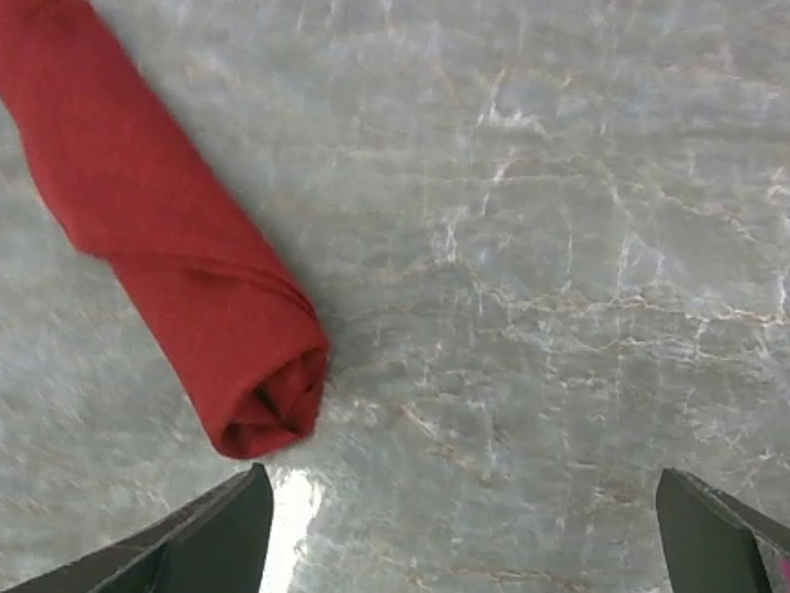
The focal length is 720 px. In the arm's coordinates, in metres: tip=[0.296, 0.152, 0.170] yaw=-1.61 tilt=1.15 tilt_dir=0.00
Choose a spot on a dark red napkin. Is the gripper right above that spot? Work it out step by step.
Dark red napkin: at (138, 202)
Going straight down, the gripper lands at: (502, 540)
Gap right in the image ~ -0.147 m
Gap up in the image ~ 0.137 m
Image right, in the arm's axes = (cos(yaw), sin(yaw)) = (cos(-1.61), sin(-1.61)) = (-0.039, -0.999)
Image up, in the arm's axes = (-sin(yaw), cos(yaw)) = (0.999, -0.039)
Move = gap right * image right + gap up * image up = -0.147 * (-0.039, -0.999) + 0.137 * (0.999, -0.039) = (0.143, 0.142) m
Target = tip + move = (0.296, 0.152) + (0.143, 0.142) = (0.439, 0.294) m
Distance to move = sqrt(0.143**2 + 0.142**2) = 0.202 m
Lined up (within 0.02 m)? 0.202 >= 0.02, so no
